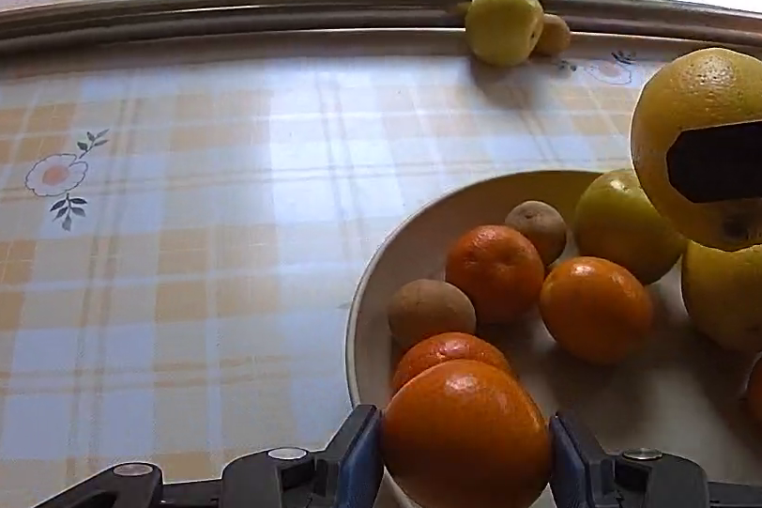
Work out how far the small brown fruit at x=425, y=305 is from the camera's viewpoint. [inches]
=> About 9.1 in.
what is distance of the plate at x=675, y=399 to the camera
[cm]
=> About 25.0 cm.
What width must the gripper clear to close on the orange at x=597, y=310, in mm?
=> About 41 mm.
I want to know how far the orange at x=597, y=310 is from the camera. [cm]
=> About 23.6 cm.
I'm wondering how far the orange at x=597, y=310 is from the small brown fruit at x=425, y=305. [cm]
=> About 5.8 cm.
